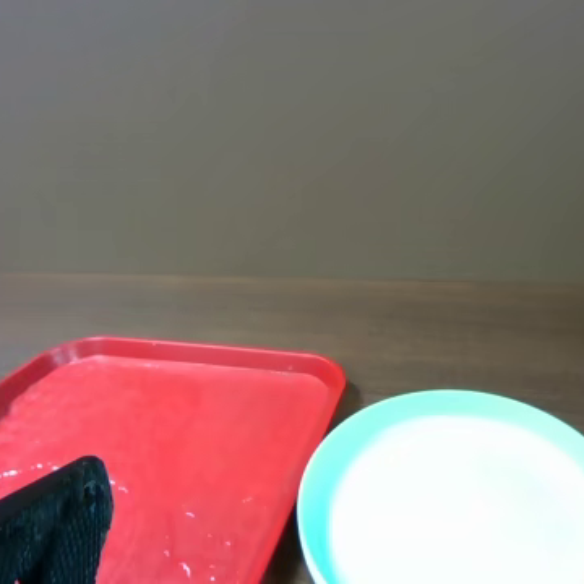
Distance from the jaw tips to the pale blue plate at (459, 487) along the approach axis in centimetres? Number only.
17.3
Move the end effector until it points at the pale blue plate — how far in each direction, sideways and vertical in centimetres?
right: 5.8, down: 17.5
How far does the red tray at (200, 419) sit from the gripper fingertips in centimetres? Number only.
34.3
